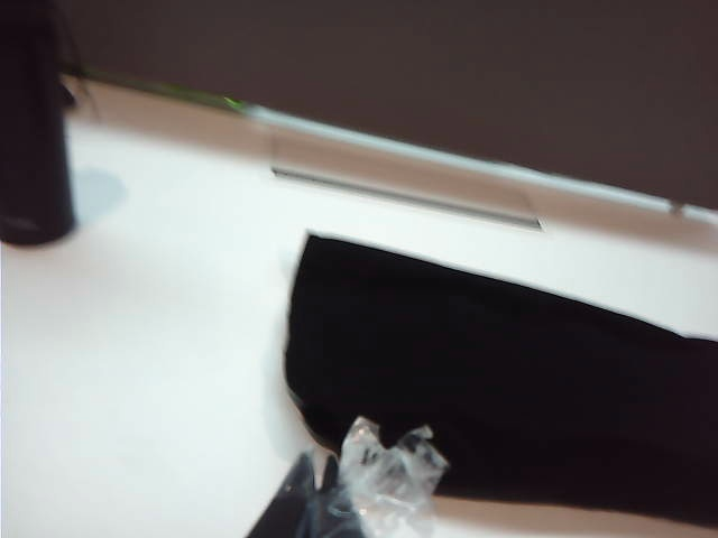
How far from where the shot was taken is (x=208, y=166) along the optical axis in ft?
1.916

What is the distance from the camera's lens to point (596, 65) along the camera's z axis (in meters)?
0.686

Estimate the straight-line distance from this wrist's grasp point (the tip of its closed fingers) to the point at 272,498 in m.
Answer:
0.250

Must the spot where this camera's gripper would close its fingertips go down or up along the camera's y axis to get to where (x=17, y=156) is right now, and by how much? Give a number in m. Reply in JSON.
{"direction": "up", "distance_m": 0.122}

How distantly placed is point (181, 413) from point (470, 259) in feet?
1.184

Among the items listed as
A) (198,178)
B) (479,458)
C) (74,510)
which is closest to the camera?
(74,510)

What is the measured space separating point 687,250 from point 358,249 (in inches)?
22.00

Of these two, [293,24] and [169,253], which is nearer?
[169,253]

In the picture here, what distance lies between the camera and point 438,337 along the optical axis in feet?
1.501

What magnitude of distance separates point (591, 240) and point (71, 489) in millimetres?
654

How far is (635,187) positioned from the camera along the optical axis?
82.6 cm

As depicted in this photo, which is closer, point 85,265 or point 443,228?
point 85,265

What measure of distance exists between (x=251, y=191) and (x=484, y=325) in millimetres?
292

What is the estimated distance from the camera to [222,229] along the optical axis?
505 millimetres

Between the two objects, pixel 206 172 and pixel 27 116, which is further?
pixel 206 172

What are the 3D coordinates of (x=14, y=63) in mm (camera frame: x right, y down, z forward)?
(-234, -137, 336)

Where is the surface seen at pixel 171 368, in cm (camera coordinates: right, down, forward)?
(-14.3, 7.1, 36.9)

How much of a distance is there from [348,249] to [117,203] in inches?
8.88

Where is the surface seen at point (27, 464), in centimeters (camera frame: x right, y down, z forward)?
(-19.7, 11.2, 29.4)

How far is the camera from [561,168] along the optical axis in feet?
2.607

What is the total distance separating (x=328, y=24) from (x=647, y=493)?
23.62 inches

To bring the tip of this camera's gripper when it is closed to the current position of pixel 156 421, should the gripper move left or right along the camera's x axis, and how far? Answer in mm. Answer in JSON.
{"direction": "left", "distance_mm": 130}

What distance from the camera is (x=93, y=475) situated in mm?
300

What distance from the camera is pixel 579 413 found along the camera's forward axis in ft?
1.438

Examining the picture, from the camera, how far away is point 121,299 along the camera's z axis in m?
0.404

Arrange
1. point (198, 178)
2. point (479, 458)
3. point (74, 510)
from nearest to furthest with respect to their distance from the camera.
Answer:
point (74, 510) < point (479, 458) < point (198, 178)

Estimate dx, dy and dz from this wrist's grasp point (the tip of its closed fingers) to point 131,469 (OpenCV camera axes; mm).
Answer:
(-133, 82, 214)
